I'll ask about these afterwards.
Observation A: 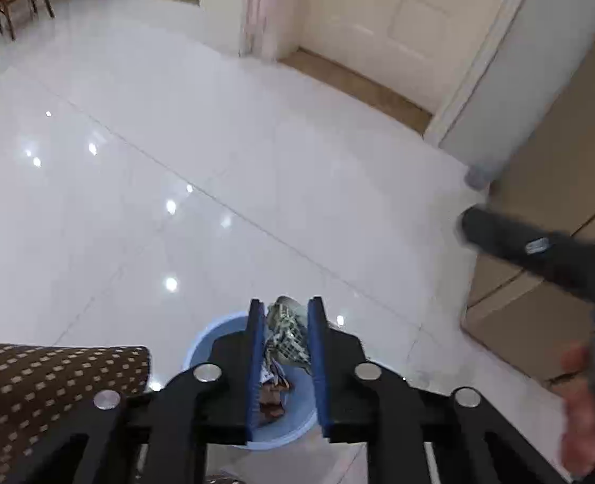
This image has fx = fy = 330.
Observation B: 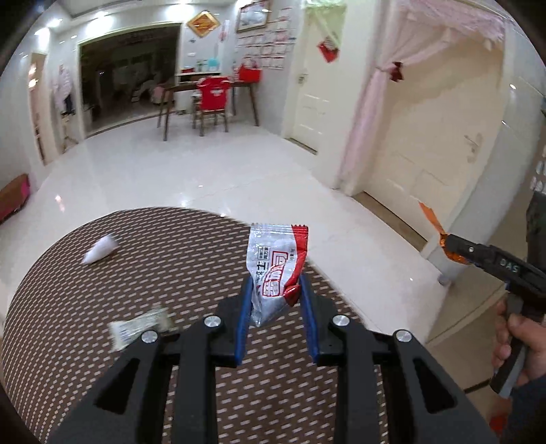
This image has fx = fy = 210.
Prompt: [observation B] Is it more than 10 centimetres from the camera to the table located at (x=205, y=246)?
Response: yes

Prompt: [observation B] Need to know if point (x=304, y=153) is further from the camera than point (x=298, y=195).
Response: yes

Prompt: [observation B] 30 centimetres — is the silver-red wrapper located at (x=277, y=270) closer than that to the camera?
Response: yes

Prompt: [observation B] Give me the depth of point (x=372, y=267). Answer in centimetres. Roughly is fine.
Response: Looks like 124 centimetres.

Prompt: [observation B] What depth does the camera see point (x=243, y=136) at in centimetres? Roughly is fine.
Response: Roughly 262 centimetres from the viewpoint.

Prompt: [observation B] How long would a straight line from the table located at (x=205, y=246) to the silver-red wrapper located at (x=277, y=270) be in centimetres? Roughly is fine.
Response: Just about 17 centimetres.

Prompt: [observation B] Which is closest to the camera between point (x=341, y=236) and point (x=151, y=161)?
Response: Point (x=341, y=236), I think.

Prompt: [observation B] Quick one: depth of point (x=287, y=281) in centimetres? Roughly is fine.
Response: Close to 11 centimetres.

